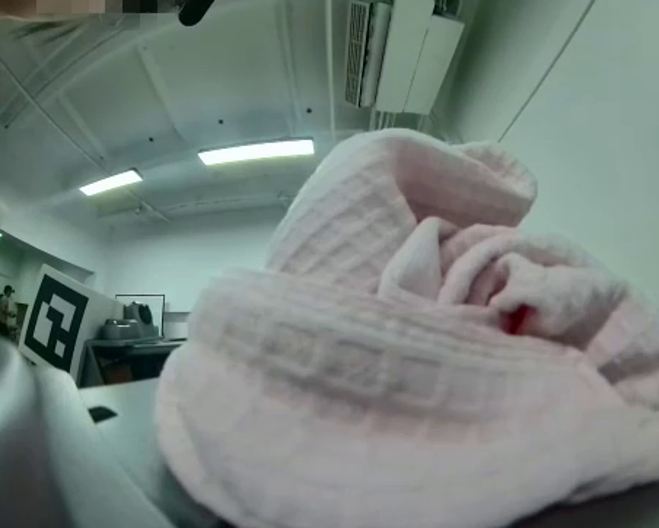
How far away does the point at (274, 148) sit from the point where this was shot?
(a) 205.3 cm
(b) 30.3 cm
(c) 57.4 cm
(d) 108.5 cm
a
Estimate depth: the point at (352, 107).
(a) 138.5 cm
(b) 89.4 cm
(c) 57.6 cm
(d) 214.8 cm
d
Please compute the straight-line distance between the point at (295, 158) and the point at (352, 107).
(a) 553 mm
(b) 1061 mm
b
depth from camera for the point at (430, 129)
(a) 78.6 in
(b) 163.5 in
a
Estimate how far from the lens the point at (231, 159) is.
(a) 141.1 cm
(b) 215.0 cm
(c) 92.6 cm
b
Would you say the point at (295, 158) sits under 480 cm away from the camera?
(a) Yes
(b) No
a
